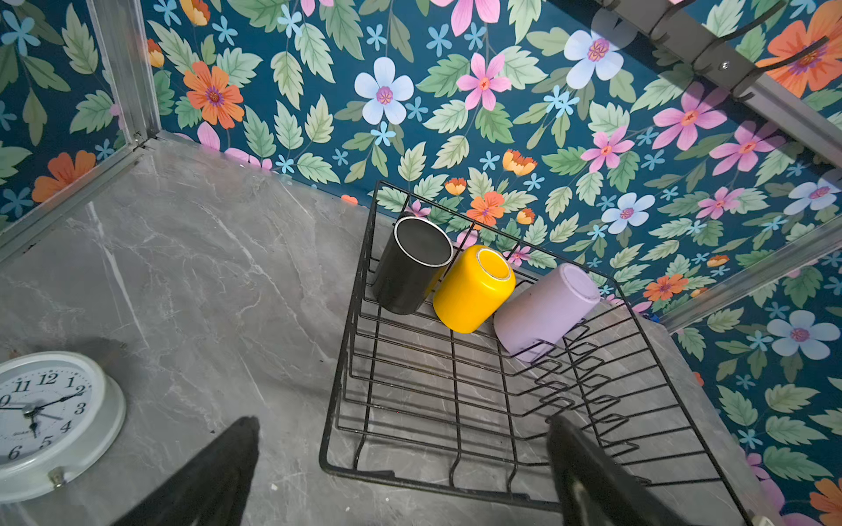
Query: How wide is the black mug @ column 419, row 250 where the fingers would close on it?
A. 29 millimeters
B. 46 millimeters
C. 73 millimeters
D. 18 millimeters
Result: C
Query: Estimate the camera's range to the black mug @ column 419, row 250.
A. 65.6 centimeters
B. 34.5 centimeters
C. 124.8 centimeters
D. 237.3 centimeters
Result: B
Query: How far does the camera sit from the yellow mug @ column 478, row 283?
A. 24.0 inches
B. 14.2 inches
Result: B
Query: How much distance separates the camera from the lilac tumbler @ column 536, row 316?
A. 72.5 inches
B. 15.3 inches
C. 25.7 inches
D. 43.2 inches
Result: B
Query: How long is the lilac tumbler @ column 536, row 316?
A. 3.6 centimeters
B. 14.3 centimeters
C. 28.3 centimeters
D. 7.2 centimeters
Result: B
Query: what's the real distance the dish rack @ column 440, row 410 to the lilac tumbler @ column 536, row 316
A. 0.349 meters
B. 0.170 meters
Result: B
